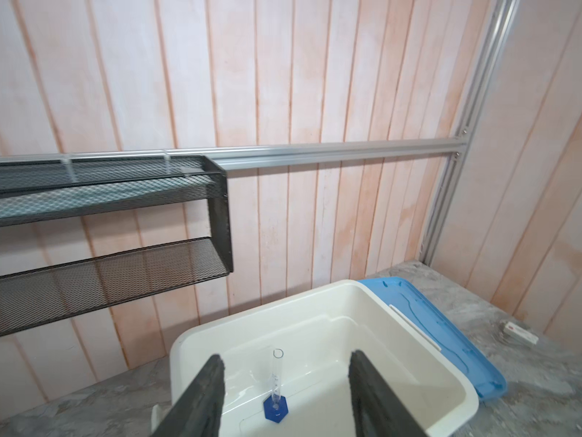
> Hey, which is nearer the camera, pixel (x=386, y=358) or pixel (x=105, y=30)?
pixel (x=105, y=30)
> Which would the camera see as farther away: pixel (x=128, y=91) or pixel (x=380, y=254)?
pixel (x=380, y=254)
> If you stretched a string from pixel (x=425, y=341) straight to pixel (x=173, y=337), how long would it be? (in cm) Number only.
45.8
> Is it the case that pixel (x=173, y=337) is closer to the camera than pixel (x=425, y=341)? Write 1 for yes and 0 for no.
0
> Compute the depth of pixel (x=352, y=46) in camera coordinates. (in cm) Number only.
48.9
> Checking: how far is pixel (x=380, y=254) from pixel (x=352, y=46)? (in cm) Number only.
52.9
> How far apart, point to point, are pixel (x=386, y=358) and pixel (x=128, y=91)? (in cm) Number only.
53.7
